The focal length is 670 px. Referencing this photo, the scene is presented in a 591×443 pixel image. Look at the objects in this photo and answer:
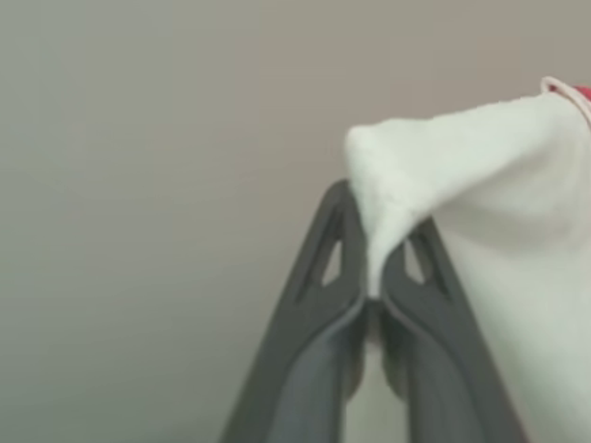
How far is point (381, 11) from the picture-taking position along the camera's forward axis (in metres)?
0.398

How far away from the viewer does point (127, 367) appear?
52.6cm

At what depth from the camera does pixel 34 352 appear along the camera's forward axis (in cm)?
50.6

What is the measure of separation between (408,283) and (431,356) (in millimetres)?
11

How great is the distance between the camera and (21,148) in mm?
413

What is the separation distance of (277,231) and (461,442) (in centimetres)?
41.1

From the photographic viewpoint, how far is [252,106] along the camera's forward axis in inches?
16.52

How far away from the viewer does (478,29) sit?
414 millimetres

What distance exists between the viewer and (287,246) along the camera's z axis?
0.483 metres

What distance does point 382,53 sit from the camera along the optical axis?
1.355 ft

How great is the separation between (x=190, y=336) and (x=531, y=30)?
0.332m

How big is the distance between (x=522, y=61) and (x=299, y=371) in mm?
411

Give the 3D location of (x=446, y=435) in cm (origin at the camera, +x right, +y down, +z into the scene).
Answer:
(1.5, 2.1, 6.7)

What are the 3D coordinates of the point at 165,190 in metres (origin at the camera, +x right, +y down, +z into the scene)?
(-0.085, -0.022, 0.445)

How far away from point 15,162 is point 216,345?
205mm

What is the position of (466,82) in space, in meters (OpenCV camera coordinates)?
(0.116, -0.095, 0.433)

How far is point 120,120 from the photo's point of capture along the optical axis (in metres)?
0.412
